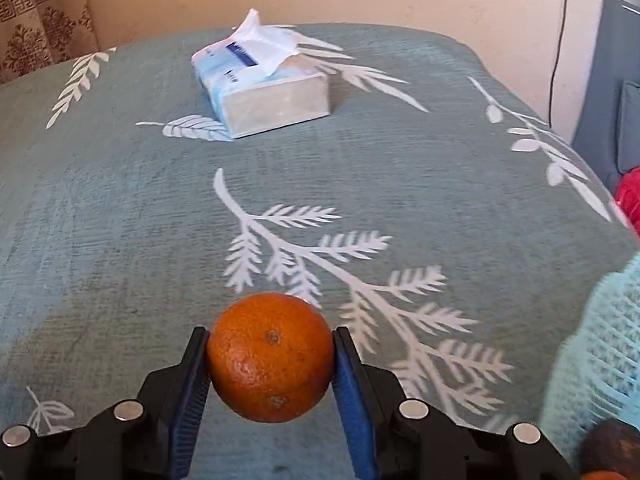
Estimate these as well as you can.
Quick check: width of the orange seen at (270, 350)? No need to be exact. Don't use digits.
Four centimetres
